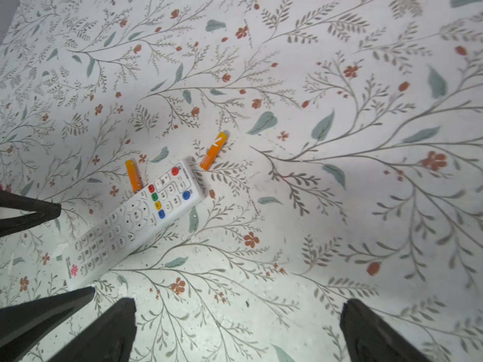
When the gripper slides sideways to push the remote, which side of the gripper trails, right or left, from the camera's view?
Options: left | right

right

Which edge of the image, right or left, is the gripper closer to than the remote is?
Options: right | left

right

